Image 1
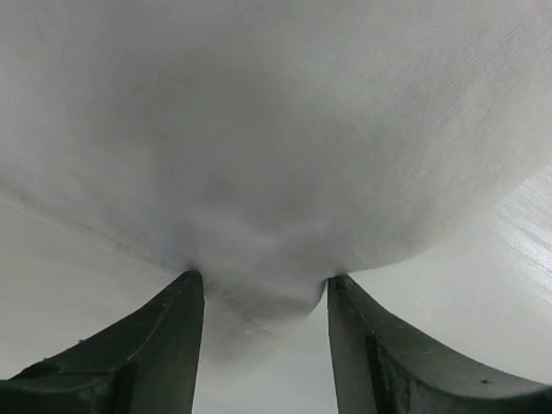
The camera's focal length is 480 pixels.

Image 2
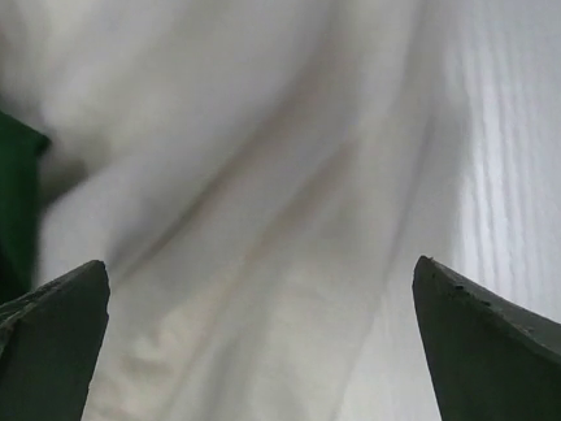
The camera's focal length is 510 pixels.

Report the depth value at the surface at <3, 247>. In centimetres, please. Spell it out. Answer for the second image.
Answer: Fifteen centimetres.
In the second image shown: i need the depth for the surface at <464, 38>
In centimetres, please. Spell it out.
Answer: Fifteen centimetres.
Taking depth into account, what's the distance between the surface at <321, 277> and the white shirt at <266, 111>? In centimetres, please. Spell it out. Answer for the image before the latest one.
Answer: Six centimetres.
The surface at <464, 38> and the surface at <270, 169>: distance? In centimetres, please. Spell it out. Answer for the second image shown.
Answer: Seven centimetres.
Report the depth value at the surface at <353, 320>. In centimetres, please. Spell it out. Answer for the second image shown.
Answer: Nineteen centimetres.
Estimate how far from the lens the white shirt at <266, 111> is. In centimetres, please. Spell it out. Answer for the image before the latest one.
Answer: Eleven centimetres.
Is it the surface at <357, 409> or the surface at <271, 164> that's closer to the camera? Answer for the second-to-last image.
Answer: The surface at <357, 409>.
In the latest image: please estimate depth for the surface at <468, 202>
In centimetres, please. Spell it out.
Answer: Seventeen centimetres.
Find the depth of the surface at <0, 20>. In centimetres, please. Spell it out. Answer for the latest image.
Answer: Seventeen centimetres.
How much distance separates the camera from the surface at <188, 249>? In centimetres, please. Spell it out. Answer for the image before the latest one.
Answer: Fifteen centimetres.
